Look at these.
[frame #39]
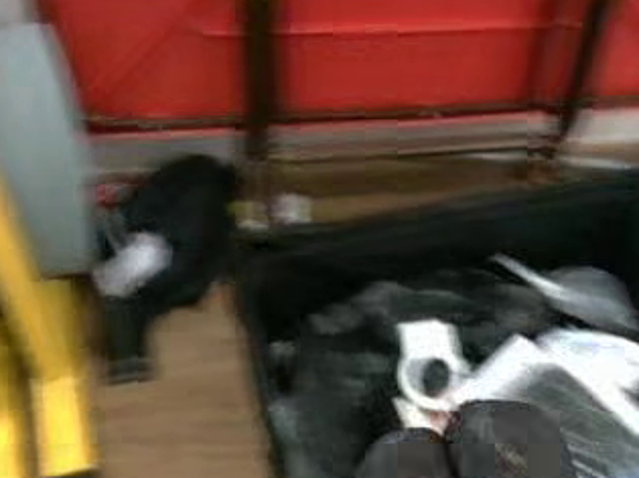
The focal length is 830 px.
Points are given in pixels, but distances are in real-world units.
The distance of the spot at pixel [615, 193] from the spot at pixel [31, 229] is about 60.9 centimeters.
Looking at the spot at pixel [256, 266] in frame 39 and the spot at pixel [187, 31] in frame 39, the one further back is the spot at pixel [187, 31] in frame 39.
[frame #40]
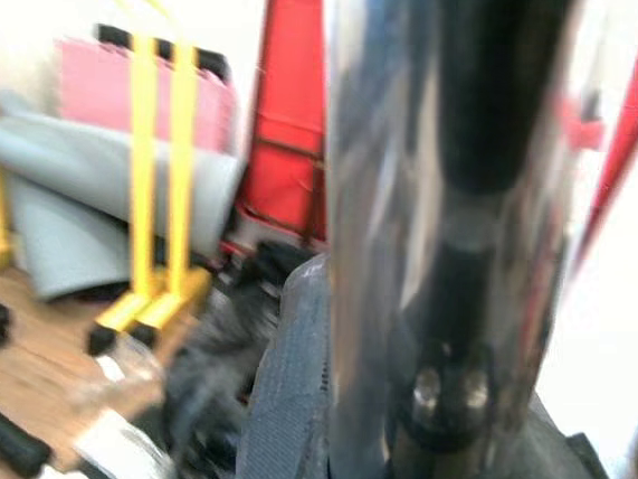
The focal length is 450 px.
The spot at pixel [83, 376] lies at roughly 96.2 centimeters from the camera.
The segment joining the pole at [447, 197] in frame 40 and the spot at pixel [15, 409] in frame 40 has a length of 106.2 centimeters.
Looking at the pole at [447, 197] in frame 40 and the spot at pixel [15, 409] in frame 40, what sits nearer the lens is the pole at [447, 197] in frame 40.
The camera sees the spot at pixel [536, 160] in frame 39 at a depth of 113.9 centimeters.
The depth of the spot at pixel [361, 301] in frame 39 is 84.1 centimeters.
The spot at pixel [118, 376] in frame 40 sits 93.1 centimeters from the camera.
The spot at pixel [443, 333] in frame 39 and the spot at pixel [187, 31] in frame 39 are 44.4 centimeters apart.
